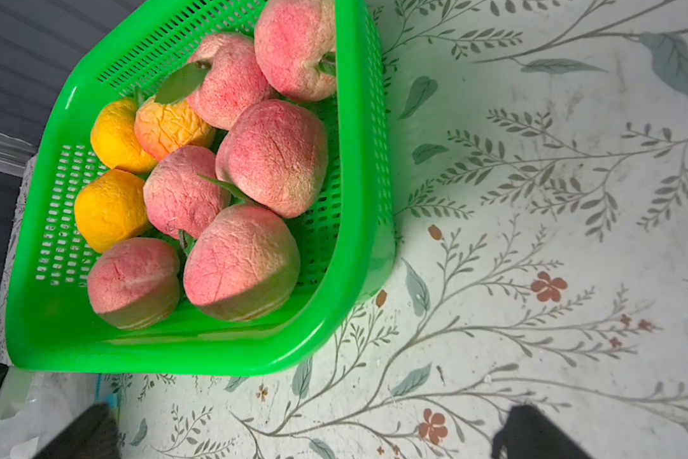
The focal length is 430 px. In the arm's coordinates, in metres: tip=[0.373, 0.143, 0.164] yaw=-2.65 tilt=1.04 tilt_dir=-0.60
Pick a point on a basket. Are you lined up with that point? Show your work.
Basket: pixel (186, 354)
Spot straight below the gripper: (513, 405)
Gap right in the image ≈ -0.129 m
Gap up in the image ≈ 0.020 m
Image right, in the arm's axes = (cos(yaw), sin(yaw)) = (cos(-2.65), sin(-2.65)) = (-0.882, -0.472)
Image up, in the arm's axes = (-sin(yaw), cos(yaw)) = (0.472, -0.882)
Move = gap right × image right + gap up × image up = -0.129 × (-0.882, -0.472) + 0.020 × (0.472, -0.882) = (0.123, 0.043) m
Goal = tip + move = (0.373, 0.143) + (0.123, 0.043) = (0.496, 0.186) m
Length of the move = √(0.123² + 0.043²) = 0.130 m
Lined up (within 0.02 m)? 0.130 ≥ 0.02, so no
